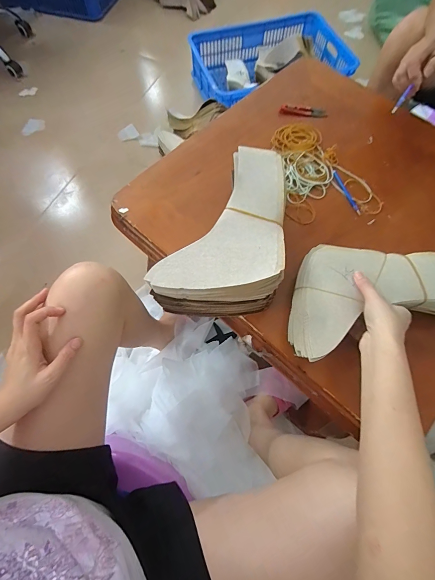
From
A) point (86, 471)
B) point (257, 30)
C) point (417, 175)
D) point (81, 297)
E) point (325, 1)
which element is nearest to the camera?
point (81, 297)

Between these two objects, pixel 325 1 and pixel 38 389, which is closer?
pixel 38 389

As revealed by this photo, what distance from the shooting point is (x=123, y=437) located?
2.164 ft

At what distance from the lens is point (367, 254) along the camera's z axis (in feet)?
1.471

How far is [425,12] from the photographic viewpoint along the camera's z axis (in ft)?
2.114

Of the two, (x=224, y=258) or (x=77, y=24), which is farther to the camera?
(x=77, y=24)

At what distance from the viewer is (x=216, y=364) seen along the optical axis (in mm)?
675

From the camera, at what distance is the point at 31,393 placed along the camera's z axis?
0.355 m

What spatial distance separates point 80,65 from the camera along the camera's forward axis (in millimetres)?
1414

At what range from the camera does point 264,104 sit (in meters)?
0.654

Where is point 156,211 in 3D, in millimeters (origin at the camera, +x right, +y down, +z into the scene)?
(-114, -145, 565)

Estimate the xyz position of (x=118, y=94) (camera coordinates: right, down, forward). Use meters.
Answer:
(-0.462, -0.914, 1.427)

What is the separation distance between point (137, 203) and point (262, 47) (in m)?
1.229

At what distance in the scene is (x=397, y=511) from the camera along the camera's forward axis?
0.250m

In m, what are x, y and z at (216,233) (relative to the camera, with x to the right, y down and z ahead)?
(-0.001, -0.078, 0.423)

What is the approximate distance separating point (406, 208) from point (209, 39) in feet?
3.939

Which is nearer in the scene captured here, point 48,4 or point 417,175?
point 417,175

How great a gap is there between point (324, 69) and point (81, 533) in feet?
3.068

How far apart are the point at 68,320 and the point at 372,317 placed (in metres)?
0.380

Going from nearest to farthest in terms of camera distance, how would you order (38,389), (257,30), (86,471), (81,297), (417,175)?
(38,389) → (81,297) → (86,471) → (417,175) → (257,30)

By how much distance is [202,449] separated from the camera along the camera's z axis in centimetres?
63.1

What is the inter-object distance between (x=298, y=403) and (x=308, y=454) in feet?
0.997

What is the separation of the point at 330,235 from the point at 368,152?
228 millimetres
